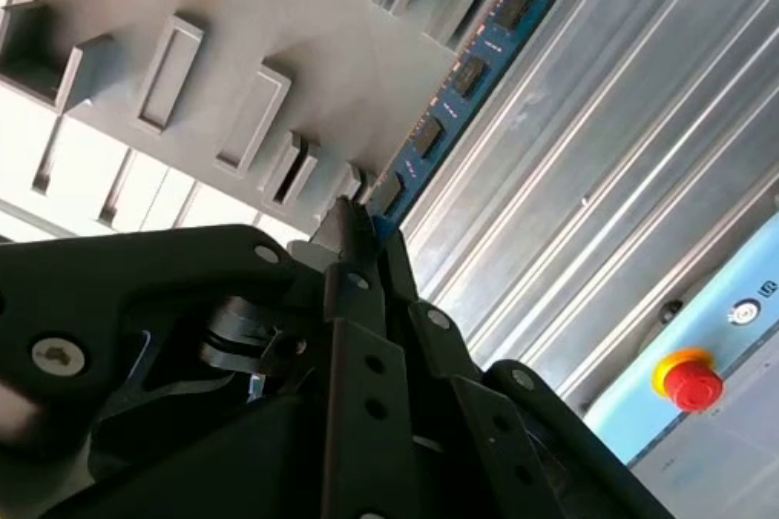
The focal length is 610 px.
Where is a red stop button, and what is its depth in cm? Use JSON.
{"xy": [693, 386], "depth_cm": 34.6}
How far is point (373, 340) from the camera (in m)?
0.104
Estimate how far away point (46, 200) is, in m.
0.347
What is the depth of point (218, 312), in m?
0.108
